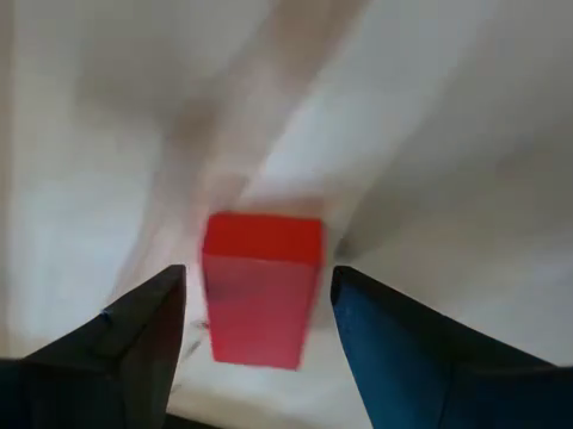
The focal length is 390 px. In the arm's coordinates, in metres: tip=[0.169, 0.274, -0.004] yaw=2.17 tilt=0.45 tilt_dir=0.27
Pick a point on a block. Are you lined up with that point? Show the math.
Block: pixel (257, 286)
Spot straight below the gripper: (266, 285)
Gap right in the image: about -0.003 m
Gap up in the image: about 0.007 m
Image right, in the arm's axes = (cos(yaw), sin(yaw)) = (cos(2.17), sin(2.17)) = (-0.564, 0.826)
Image up, in the arm's axes = (-sin(yaw), cos(yaw)) = (-0.826, -0.564)
Move = gap right * image right + gap up * image up = -0.003 * (-0.564, 0.826) + 0.007 * (-0.826, -0.564) = (-0.004, -0.006) m
Target = tip + move = (0.169, 0.274) + (-0.004, -0.006) = (0.165, 0.268) m
Length of the move = sqrt((-0.004)^2 + (-0.006)^2) = 0.007 m
Lined up (within 0.02 m)? 0.007 < 0.02, so yes
